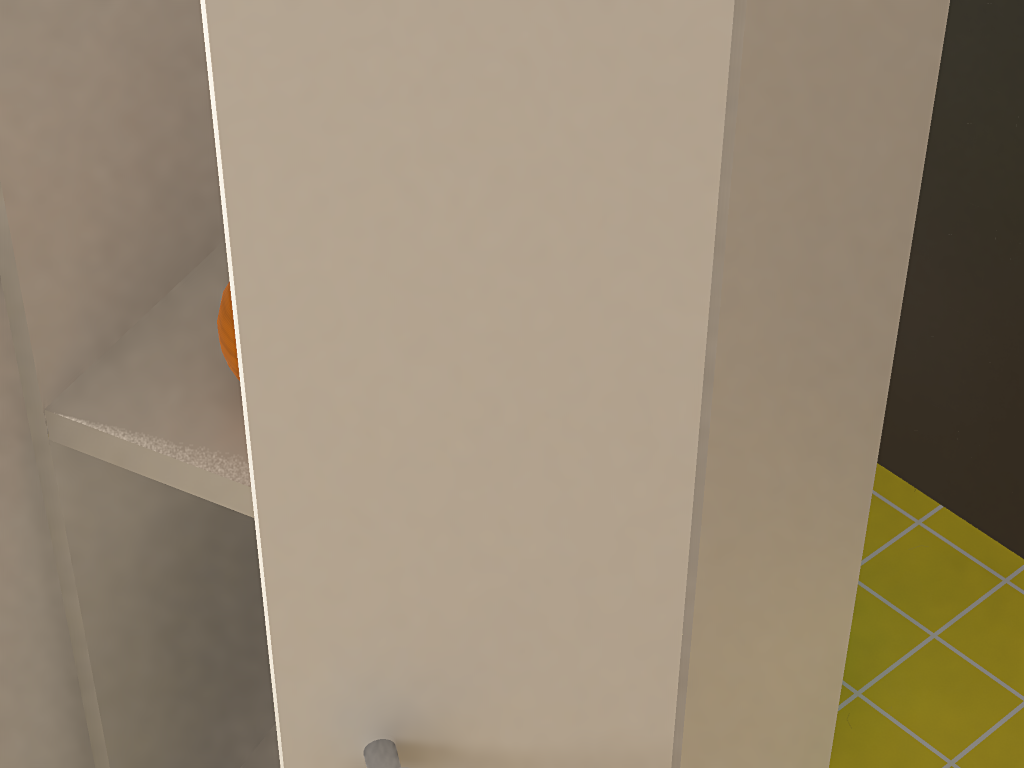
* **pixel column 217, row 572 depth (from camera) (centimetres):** 89
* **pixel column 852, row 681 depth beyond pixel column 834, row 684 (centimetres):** 14
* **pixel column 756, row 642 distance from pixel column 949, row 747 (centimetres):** 31
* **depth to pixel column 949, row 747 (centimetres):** 100
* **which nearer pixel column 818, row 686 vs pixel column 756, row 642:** pixel column 756, row 642
